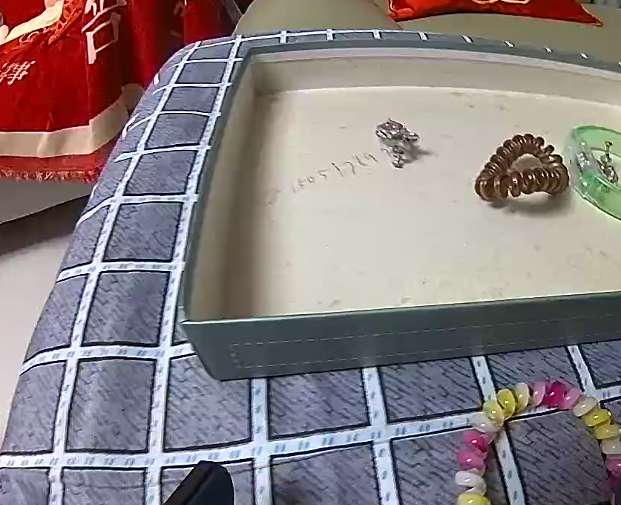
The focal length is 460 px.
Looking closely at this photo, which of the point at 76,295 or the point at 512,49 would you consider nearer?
the point at 76,295

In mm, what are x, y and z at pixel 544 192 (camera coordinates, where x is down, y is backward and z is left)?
(-33, -205, -113)

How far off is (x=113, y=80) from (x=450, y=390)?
758 millimetres

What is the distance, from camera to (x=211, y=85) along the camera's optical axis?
309 millimetres

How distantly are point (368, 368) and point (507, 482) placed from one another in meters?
0.061

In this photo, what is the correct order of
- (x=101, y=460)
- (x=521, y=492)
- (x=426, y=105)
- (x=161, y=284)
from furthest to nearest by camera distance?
1. (x=426, y=105)
2. (x=161, y=284)
3. (x=101, y=460)
4. (x=521, y=492)

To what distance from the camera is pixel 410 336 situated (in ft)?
0.449

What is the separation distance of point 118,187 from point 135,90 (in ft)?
2.007

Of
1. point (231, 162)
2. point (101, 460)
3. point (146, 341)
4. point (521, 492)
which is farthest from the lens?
point (231, 162)

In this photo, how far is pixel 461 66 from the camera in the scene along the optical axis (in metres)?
0.277

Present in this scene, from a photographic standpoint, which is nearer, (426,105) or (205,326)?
(205,326)

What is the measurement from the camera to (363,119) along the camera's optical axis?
0.845ft

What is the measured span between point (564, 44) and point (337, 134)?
594 millimetres

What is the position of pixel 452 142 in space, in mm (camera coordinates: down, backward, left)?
(-62, -238, -75)

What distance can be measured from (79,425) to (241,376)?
0.066m

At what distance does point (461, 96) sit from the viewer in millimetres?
277

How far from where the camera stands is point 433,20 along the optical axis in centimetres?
68.9

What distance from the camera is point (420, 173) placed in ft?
0.716

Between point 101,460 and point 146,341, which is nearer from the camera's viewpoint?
point 101,460

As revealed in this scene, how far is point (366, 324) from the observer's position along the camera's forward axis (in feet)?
0.428

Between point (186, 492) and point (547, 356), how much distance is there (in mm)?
130

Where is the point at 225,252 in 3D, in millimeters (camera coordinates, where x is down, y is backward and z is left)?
(-1, -182, 34)

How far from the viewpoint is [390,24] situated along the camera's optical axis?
2.129ft
